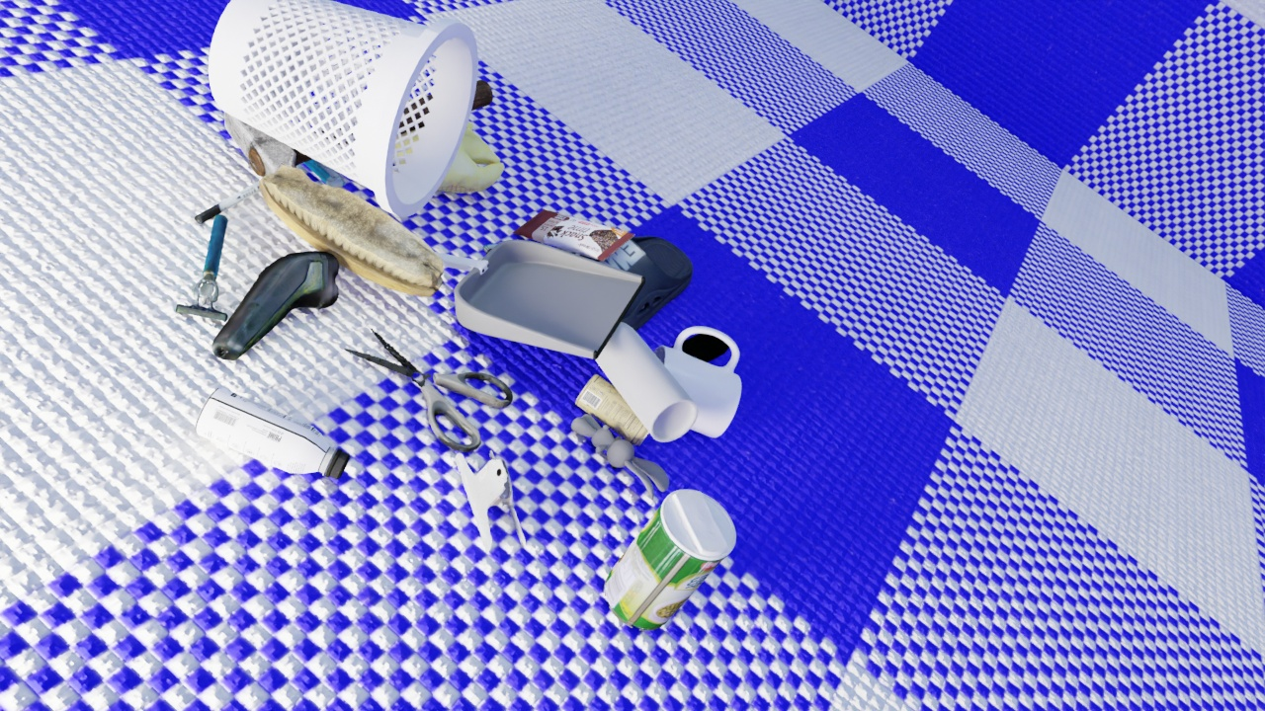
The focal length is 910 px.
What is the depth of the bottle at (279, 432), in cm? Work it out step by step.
Edge pixels: (202, 408), (342, 472)
True size across the view ~ 12.3 cm
Apparent size = sqrt((342 - 202)**2 + (472 - 408)**2) = 154 px
Distance = focal length * true size / apparent size = 910 * 12.3 / 154 = 72.7 cm
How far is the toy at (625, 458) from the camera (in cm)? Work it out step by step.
Edge pixels: (581, 416), (662, 492)
True size across the view ~ 11.0 cm
Apparent size = sqrt((662 - 581)**2 + (492 - 416)**2) = 111 px
Distance = focal length * true size / apparent size = 910 * 11.0 / 111 = 90.2 cm
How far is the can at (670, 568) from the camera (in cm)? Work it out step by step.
Edge pixels: (719, 502), (616, 616)
True size across the view ~ 12.9 cm
Apparent size = sqrt((719 - 616)**2 + (616 - 502)**2) = 154 px
Distance = focal length * true size / apparent size = 910 * 12.9 / 154 = 76.2 cm
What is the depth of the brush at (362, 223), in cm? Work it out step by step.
Edge pixels: (264, 176), (440, 286)
True size across the view ~ 20.1 cm
Apparent size = sqrt((440 - 264)**2 + (286 - 176)**2) = 208 px
Distance = focal length * true size / apparent size = 910 * 20.1 / 208 = 87.9 cm
